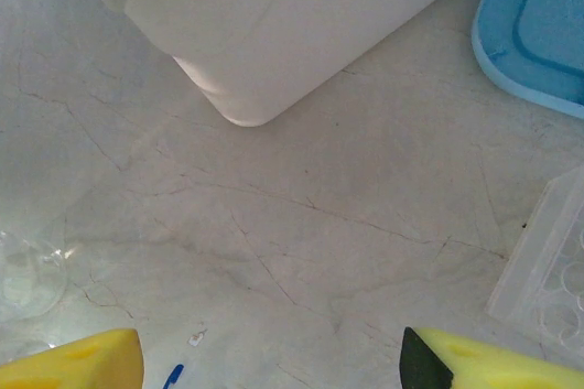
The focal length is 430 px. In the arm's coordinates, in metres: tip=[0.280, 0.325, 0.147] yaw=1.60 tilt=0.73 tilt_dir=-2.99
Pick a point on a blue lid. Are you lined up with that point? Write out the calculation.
Blue lid: at (548, 26)
Where the gripper would land, going straight down: (300, 323)
Error right in the picture ≈ 0.137 m
Error up in the picture ≈ 0.150 m
Picture right, in the arm's axes = (cos(yaw), sin(yaw)) = (cos(1.60), sin(1.60)) = (-0.029, 1.000)
Picture up, in the arm's axes = (-sin(yaw), cos(yaw)) = (-1.000, -0.029)
Move = error right × picture right + error up × picture up = 0.137 × (-0.029, 1.000) + 0.150 × (-1.000, -0.029) = (-0.154, 0.133) m
Target = tip + move = (0.280, 0.325) + (-0.154, 0.133) = (0.126, 0.458) m
Distance to move = √((-0.154)² + 0.133²) = 0.203 m
Lined up (within 0.02 m)? 0.203 ≥ 0.02, so no
